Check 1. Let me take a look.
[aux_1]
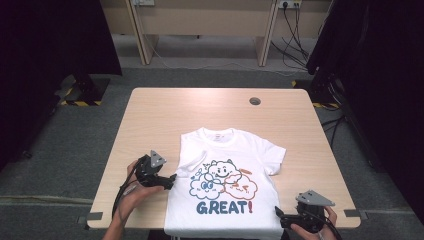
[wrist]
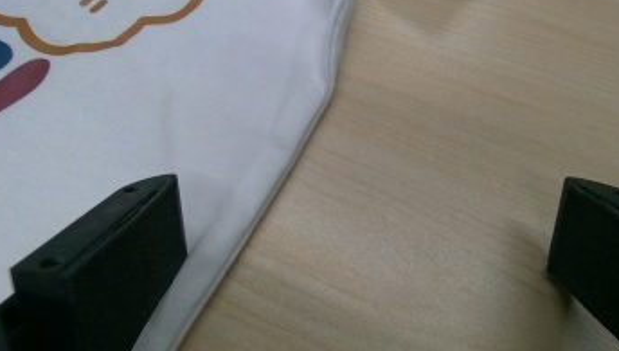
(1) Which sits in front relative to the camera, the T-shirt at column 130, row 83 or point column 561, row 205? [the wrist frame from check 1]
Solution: Point column 561, row 205 is in front.
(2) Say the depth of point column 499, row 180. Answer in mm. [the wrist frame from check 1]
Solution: Estimated at 111 mm.
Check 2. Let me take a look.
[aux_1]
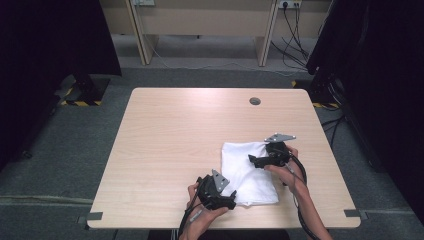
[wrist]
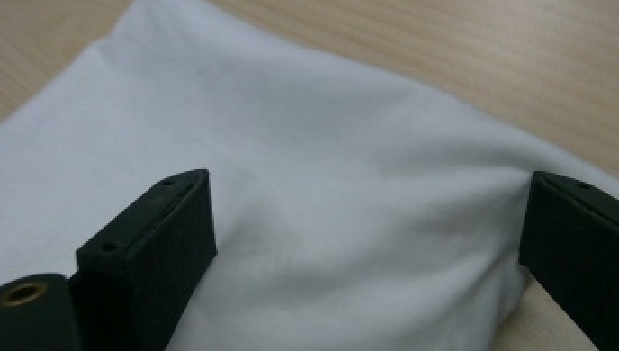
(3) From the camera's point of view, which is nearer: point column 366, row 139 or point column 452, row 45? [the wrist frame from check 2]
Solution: Point column 366, row 139 is closer.
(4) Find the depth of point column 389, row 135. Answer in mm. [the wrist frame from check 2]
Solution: Roughly 107 mm from the viewpoint.
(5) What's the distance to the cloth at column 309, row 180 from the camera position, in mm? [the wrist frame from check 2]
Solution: That's 107 mm.
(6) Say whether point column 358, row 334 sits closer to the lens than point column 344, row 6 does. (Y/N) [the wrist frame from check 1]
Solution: Y
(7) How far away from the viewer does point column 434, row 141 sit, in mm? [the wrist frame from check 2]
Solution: Its depth is about 101 mm.
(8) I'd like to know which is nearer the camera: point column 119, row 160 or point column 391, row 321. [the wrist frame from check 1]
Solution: Point column 391, row 321 is in front.
